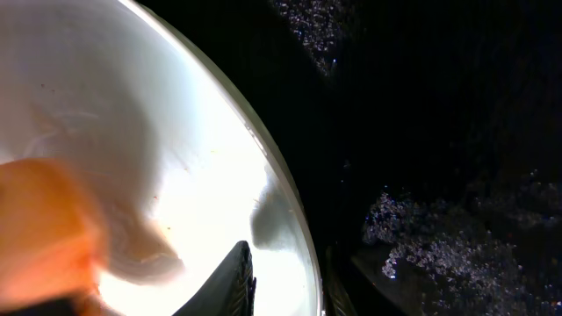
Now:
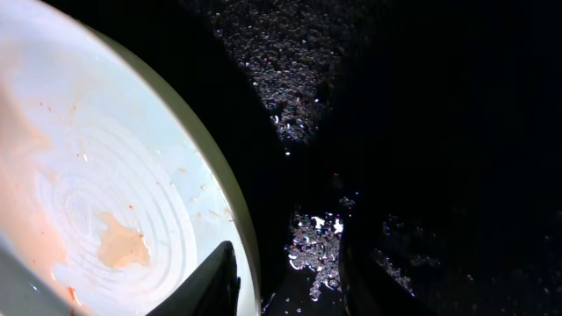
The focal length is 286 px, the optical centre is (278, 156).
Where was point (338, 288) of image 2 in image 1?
on the gripper
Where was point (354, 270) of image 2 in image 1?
on the gripper
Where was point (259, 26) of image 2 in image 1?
out of view
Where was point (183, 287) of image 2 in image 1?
on the gripper
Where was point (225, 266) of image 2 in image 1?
on the gripper
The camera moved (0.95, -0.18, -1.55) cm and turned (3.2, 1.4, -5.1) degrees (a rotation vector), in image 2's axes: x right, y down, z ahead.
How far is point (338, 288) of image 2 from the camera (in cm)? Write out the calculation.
In image 1: it moves with the camera, so can't triangulate
Estimated depth ≈ 10.1 cm
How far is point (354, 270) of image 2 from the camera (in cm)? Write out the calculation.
In image 1: it moves with the camera, so can't triangulate
Estimated depth ≈ 7.2 cm
